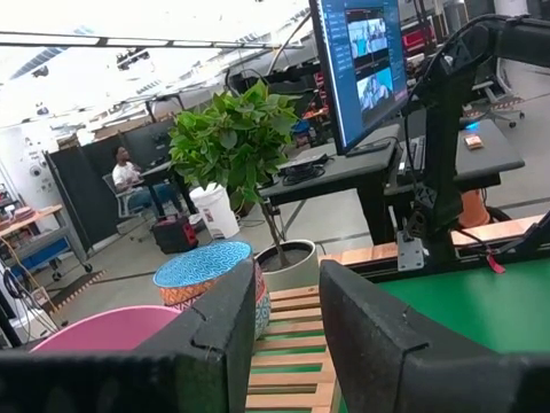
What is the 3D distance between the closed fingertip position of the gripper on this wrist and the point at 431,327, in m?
0.048

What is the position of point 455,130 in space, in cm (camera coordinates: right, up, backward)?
(29.2, 12.3, -61.7)

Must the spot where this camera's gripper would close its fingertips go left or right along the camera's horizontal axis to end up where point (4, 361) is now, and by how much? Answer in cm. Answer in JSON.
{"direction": "left", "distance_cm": 3.0}

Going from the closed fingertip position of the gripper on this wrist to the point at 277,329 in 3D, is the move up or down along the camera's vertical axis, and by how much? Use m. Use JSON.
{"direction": "down", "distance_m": 0.129}

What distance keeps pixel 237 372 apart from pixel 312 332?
37.5 cm

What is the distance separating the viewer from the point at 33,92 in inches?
173.51

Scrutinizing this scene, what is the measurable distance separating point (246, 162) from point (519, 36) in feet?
1.285

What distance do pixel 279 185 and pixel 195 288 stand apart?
0.965 metres

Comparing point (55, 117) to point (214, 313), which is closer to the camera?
point (214, 313)

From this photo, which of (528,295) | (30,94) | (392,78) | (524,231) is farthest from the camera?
(30,94)

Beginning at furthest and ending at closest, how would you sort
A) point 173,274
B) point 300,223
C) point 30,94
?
point 30,94 > point 300,223 > point 173,274

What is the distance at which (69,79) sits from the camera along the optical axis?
468.3cm

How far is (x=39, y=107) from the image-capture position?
14.680ft

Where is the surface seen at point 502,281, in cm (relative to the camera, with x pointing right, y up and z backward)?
(39.6, -13.1, -66.5)

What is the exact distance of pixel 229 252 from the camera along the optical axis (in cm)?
44.4

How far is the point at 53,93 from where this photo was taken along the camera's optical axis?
457.1cm

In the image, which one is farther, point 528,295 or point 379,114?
point 379,114

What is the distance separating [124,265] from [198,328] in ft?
15.728

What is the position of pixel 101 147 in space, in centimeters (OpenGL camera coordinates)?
(-238.8, 81.1, -497.1)

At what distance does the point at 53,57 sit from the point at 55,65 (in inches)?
3.76

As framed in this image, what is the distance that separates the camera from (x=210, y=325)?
0.218 feet

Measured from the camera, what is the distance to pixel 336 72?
991 mm

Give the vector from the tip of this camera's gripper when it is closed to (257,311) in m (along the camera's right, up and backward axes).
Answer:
(-0.023, -0.092, -0.286)

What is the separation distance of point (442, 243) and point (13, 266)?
343.0 centimetres

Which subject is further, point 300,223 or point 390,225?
point 300,223

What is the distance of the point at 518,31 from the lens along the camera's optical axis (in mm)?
468

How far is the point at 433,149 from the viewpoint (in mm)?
640
